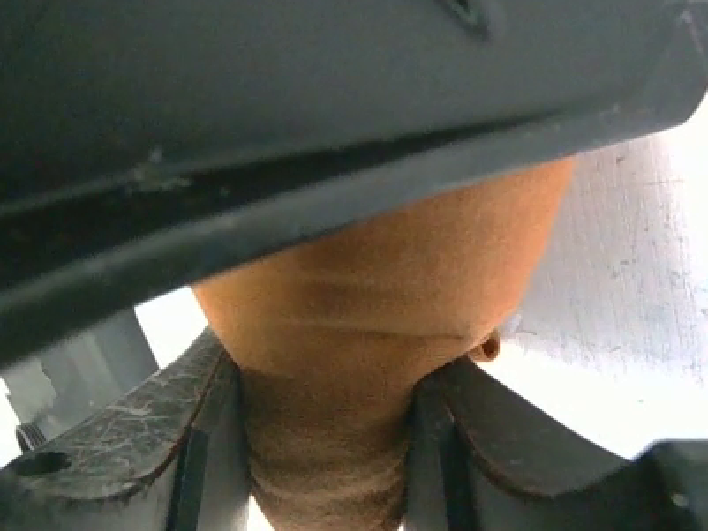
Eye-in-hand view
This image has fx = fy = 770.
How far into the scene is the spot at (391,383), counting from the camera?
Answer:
10.6 cm
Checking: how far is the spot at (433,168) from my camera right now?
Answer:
5.4 cm
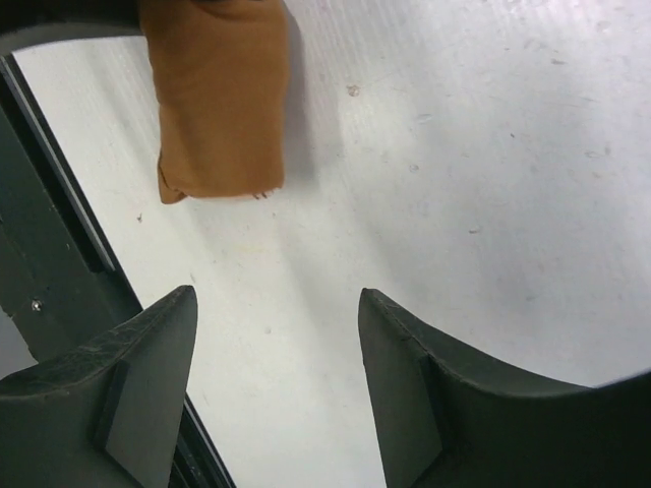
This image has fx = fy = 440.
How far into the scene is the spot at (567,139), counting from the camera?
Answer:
17.6 cm
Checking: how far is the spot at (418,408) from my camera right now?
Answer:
8.6 cm
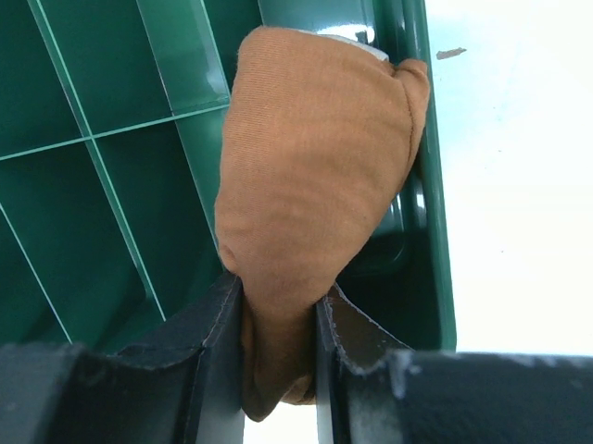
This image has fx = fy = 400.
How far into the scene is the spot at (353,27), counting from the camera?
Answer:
18.1 cm
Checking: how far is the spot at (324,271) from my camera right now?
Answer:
10.6 cm
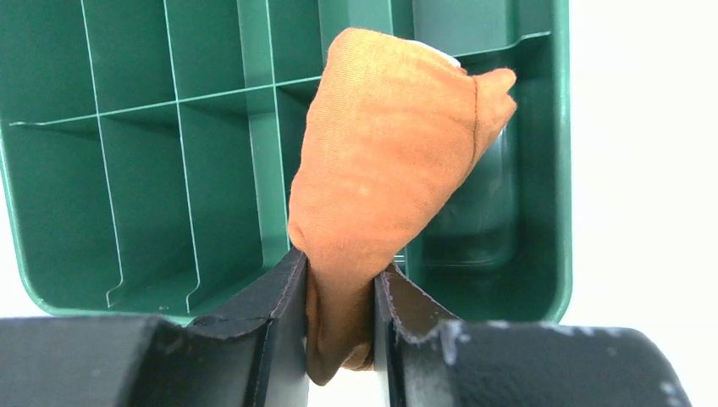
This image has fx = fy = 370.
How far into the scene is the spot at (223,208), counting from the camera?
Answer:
23.4 cm
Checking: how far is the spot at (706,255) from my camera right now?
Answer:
18.7 cm
